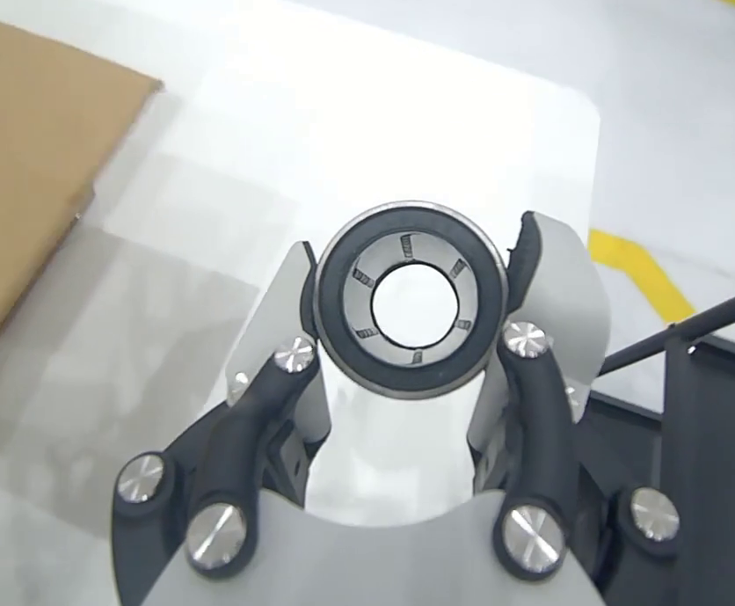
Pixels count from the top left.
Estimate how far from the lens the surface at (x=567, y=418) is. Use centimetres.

7.4

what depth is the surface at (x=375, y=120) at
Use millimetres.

329

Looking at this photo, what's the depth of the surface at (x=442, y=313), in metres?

0.282

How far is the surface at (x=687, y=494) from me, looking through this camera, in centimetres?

44.3

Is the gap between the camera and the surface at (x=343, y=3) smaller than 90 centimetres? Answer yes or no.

no

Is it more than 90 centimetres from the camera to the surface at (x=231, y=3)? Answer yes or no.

no

